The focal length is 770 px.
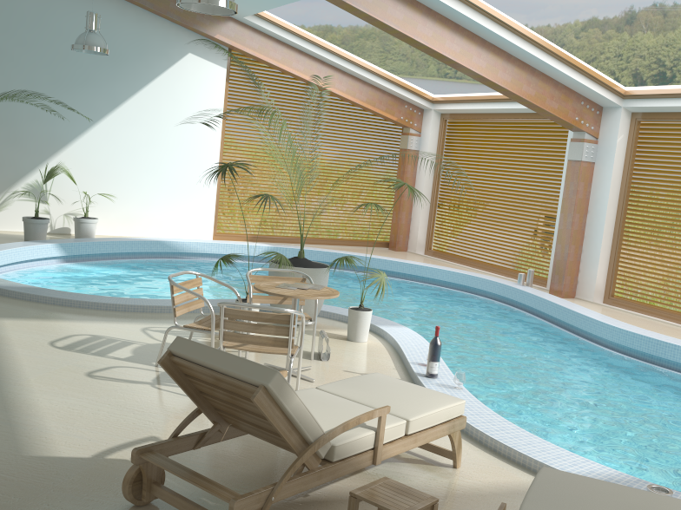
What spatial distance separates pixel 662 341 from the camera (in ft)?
29.9

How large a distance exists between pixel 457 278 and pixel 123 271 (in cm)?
564

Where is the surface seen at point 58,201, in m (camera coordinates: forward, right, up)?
(13.50, -4.89, 0.92)

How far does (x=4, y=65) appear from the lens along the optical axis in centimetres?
1278

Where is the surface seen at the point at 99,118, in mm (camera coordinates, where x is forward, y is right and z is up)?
(13603, -4209, 2389)

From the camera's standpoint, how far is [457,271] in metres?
13.6

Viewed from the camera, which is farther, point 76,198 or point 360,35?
point 360,35

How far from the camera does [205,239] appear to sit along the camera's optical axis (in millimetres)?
14389

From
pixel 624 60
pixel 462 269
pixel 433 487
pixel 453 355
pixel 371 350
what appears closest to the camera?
pixel 433 487

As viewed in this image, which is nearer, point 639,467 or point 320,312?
point 639,467

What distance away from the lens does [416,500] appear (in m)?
3.57

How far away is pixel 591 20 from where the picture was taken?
63.7 ft

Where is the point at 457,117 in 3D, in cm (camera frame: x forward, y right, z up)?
(1567, 238, 280)

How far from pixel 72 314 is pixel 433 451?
440cm

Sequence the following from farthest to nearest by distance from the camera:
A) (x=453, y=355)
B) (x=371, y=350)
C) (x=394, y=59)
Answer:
(x=394, y=59) > (x=453, y=355) > (x=371, y=350)

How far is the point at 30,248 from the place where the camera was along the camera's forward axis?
11403 mm

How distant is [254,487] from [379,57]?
18654 millimetres

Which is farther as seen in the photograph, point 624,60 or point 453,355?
point 624,60

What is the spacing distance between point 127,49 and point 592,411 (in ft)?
33.7

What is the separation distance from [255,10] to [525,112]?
5067 mm

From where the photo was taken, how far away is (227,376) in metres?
3.44

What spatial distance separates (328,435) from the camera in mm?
3602

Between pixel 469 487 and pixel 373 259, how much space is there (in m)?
10.1
